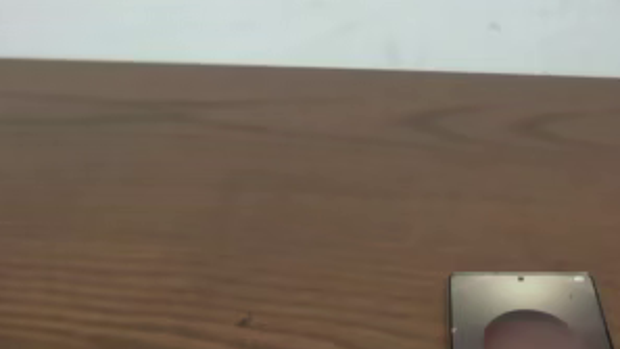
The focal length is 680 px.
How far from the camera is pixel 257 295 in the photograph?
36.5cm

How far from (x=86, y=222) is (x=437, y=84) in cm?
30.3

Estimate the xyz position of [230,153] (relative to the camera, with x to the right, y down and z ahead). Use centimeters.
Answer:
(-5.5, -1.5, 50.2)

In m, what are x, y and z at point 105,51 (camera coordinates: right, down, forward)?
(-0.186, -0.113, 0.663)

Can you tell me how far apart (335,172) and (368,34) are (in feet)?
0.600

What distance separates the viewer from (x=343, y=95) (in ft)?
1.884

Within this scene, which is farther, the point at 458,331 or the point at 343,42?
the point at 343,42

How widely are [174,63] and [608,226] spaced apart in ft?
1.391

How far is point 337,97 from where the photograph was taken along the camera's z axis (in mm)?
571

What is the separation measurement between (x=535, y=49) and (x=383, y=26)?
13.5 cm

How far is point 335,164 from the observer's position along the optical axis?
0.477 m

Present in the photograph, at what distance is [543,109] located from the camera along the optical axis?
529 millimetres

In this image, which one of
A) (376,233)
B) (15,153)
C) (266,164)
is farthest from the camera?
(15,153)

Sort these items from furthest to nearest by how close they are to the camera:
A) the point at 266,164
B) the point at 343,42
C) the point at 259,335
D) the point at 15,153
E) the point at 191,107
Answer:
1. the point at 343,42
2. the point at 191,107
3. the point at 15,153
4. the point at 266,164
5. the point at 259,335

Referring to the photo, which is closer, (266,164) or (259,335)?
(259,335)

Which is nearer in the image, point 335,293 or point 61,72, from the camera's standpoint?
point 335,293

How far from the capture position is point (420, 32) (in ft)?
1.933

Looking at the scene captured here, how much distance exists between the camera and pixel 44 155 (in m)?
0.518

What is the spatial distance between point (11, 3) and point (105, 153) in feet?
0.768

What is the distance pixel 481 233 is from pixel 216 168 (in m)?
0.192

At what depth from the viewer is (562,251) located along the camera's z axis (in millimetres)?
373

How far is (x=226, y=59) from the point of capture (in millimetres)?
640

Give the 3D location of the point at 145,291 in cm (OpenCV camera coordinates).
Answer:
(-8.7, 6.3, 37.7)
